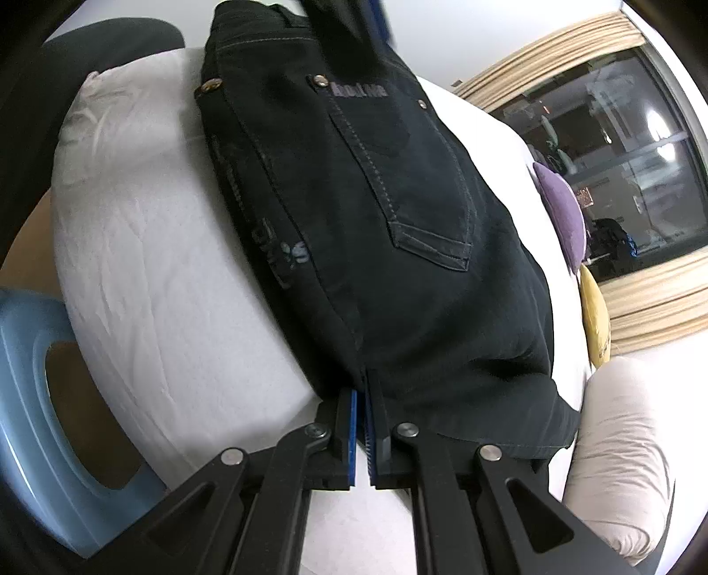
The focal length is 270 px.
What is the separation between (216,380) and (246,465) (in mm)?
59

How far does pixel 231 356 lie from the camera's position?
12.0 cm

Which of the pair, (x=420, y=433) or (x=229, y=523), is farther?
(x=420, y=433)

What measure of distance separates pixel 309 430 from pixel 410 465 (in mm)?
34

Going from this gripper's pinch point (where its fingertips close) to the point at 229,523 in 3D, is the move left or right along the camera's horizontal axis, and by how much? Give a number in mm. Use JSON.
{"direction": "left", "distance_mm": 30}

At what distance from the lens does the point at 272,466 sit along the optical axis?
0.212 feet

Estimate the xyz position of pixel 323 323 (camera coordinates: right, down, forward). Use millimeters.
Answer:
(-14, 9, 134)

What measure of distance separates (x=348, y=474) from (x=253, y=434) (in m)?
0.07

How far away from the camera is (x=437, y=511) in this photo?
48 millimetres

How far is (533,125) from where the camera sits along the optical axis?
95.92 inches

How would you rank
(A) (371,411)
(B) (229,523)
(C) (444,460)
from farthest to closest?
(A) (371,411) > (C) (444,460) > (B) (229,523)

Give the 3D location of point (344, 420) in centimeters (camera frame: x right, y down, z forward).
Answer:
(-0.3, 4.1, 9.1)

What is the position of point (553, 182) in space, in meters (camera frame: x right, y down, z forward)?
(0.827, -0.508, 0.808)

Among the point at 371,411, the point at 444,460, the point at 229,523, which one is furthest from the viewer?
the point at 371,411

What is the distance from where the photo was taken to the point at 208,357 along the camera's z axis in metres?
0.11

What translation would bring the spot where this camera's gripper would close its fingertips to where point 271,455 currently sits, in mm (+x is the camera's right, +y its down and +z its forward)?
(-26, 9, -57)

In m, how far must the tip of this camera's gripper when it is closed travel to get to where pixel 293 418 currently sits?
0.04

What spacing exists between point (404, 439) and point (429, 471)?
0.66 inches

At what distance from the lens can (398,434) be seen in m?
0.08

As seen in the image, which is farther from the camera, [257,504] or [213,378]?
[213,378]

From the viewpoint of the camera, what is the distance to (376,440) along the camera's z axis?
3.15 inches

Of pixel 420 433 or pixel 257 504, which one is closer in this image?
pixel 257 504

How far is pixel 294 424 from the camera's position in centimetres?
12.9

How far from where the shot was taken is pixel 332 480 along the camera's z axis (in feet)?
0.22

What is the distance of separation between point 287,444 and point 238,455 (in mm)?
16

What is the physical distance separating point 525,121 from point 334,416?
4.06 meters
